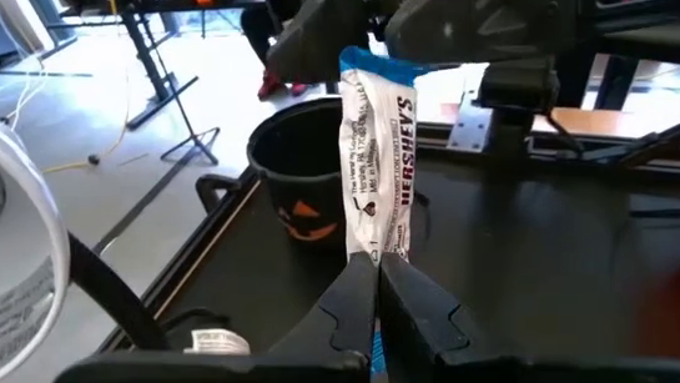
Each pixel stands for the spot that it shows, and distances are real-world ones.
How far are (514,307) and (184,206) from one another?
179.7cm

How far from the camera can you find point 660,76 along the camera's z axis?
2309 millimetres

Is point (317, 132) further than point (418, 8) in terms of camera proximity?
Yes

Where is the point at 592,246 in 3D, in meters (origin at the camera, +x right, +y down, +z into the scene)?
(0.286, 0.063, 0.467)

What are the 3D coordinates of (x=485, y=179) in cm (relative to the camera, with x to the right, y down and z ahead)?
(20.3, -1.7, 57.3)

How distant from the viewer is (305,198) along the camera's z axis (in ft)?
1.39

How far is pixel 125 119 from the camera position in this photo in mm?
2718

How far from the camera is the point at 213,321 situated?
44.9 centimetres

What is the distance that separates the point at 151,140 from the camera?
2484 mm

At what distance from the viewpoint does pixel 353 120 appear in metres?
0.11

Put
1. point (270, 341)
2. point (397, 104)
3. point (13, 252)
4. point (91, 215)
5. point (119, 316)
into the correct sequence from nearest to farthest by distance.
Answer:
point (397, 104) < point (13, 252) < point (119, 316) < point (270, 341) < point (91, 215)

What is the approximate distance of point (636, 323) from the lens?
39.2cm

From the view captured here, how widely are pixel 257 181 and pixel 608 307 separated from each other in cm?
47.7

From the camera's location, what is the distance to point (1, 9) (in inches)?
138.42

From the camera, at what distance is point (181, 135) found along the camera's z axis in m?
2.50

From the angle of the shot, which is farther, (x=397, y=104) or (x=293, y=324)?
(x=293, y=324)

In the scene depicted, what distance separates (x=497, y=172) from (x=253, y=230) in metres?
0.35

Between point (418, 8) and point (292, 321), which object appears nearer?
point (418, 8)

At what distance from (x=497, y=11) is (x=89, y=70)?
4191 mm

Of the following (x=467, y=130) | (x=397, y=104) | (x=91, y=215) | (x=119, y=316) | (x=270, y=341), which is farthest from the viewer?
(x=91, y=215)

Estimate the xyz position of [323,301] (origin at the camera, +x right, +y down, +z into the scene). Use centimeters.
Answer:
(-0.3, 2.1, 7.5)

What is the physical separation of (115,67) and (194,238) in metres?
3.62

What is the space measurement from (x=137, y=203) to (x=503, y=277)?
196.7cm
